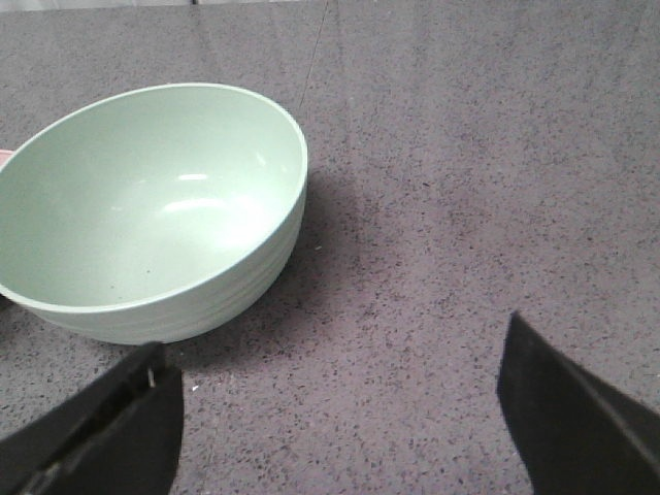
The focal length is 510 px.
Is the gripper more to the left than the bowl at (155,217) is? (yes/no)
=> No
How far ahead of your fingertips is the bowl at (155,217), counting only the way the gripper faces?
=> 27.4cm
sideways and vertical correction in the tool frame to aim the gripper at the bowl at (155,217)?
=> Left by 13.7cm and down by 5.4cm
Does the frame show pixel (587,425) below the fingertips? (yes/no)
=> Yes
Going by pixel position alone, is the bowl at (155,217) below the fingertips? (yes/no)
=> No
